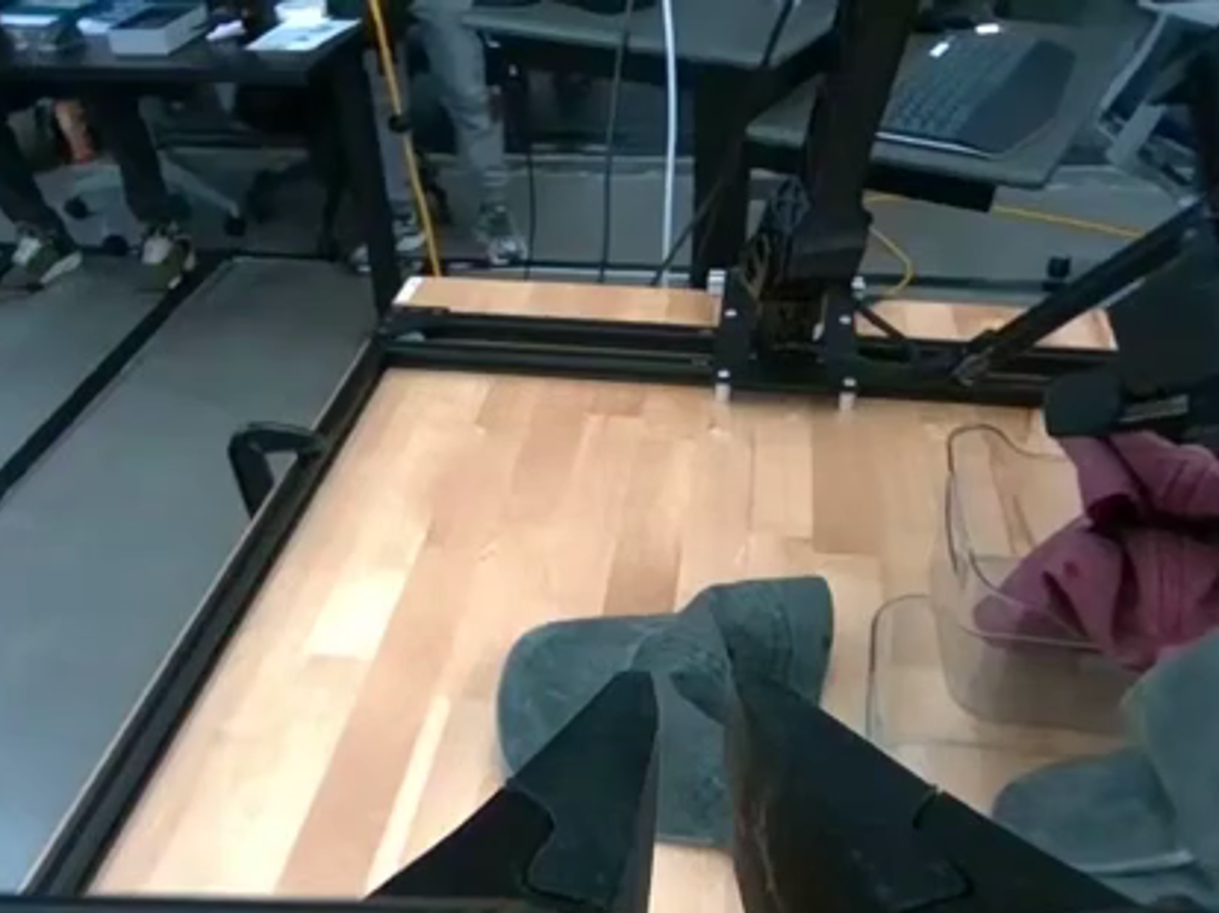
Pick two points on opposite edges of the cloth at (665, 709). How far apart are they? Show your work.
Real span ≈ 12.1 cm
Opposite edges: (665, 617), (665, 834)
Span in pixels = 834 - 617 = 217 px
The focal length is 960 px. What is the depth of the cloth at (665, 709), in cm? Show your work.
Distance from the camera = focal length * real span / span in pixels = 960 * 12.1 / 217 = 53.5 cm
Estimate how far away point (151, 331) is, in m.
2.62
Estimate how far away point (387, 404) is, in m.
0.83
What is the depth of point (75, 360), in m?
2.50
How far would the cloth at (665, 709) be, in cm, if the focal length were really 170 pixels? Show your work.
Distance from the camera = focal length * real span / span in pixels = 170 * 12.1 / 217 = 9.5 cm
